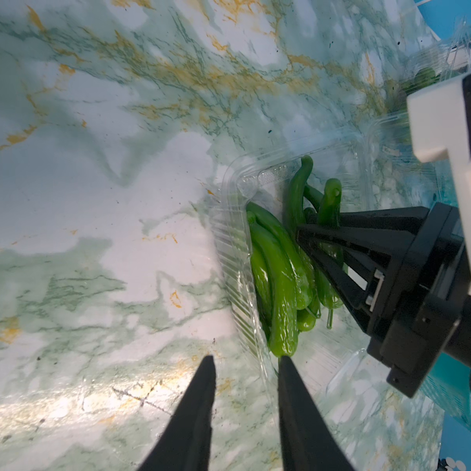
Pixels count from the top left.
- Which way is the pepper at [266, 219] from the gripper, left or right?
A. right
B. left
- A
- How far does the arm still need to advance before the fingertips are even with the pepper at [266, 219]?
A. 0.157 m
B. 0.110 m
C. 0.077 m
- B
